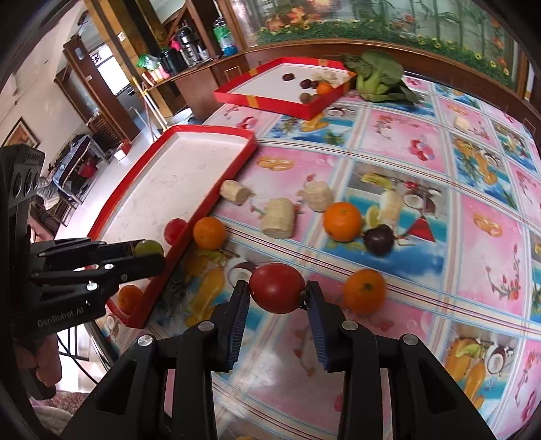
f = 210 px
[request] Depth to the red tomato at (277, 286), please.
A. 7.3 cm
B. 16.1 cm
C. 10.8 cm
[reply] C
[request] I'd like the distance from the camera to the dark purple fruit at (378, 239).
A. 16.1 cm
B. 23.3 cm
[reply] A
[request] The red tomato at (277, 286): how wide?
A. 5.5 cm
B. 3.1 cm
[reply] B
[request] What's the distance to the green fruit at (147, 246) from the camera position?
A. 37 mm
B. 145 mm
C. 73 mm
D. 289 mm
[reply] B
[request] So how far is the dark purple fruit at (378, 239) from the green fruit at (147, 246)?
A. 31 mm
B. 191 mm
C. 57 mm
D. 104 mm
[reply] B
